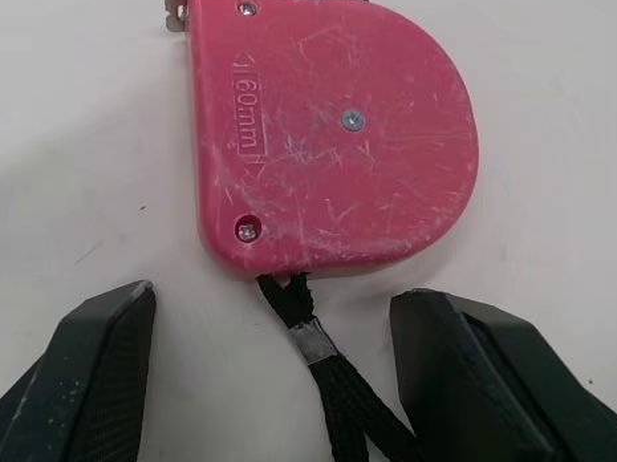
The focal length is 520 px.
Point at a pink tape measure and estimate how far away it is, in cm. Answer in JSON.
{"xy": [331, 128], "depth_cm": 9.6}
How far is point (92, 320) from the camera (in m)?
0.078
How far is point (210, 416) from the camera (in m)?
0.095
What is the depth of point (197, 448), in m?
0.093
